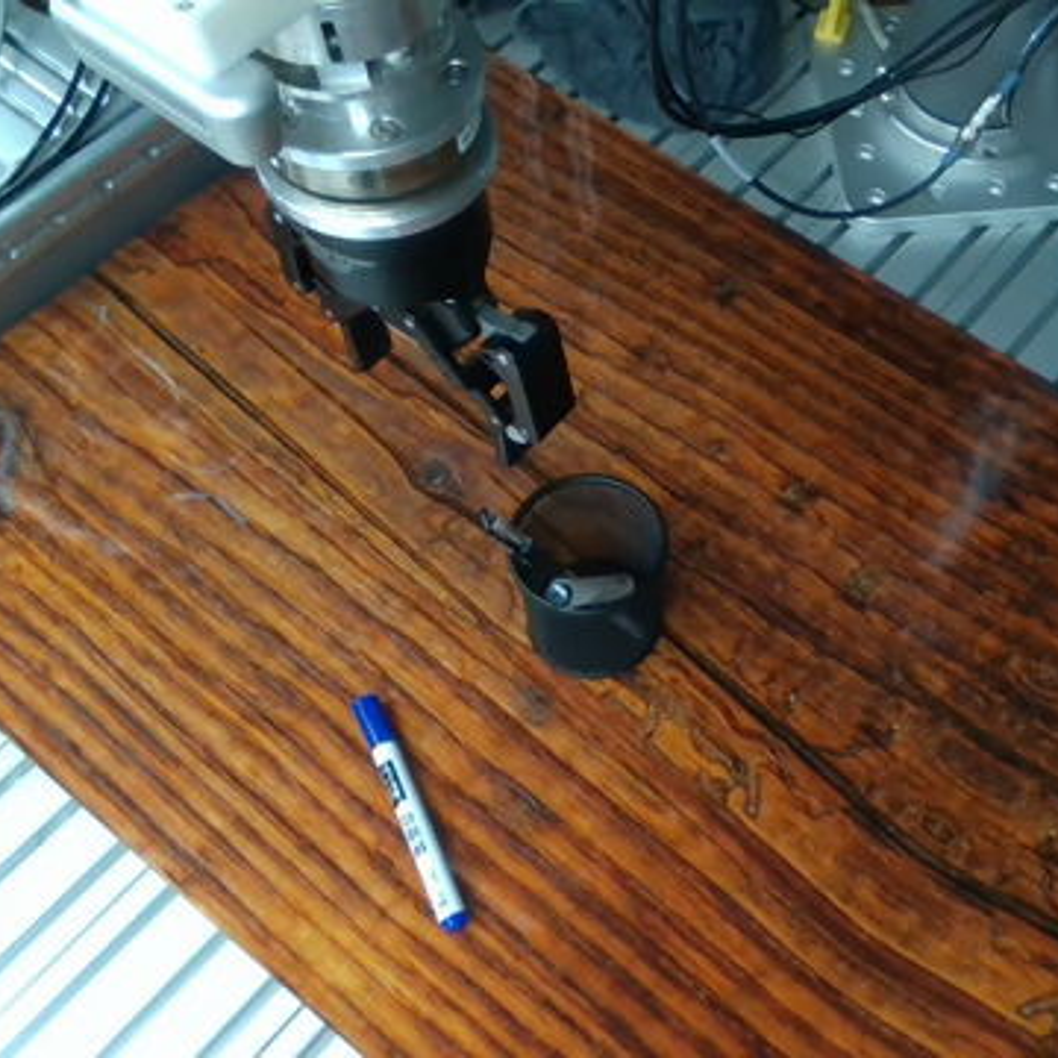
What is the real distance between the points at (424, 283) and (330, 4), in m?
0.124
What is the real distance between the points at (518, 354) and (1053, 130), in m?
0.518
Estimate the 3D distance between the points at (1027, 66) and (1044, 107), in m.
0.029
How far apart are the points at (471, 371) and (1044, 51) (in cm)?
51.5
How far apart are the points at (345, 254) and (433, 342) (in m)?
0.065
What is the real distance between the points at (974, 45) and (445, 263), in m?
0.542
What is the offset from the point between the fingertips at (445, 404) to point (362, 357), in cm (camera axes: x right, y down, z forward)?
-4.0, -2.3, 0.2
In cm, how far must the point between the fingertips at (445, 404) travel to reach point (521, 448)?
5.9
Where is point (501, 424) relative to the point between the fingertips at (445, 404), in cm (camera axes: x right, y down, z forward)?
3.5, 1.4, -5.8
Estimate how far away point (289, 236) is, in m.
0.586
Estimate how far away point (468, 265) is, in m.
0.531
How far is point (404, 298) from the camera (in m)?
0.524
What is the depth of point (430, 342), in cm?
56.0
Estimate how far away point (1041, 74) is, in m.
0.893
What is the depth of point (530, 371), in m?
0.548
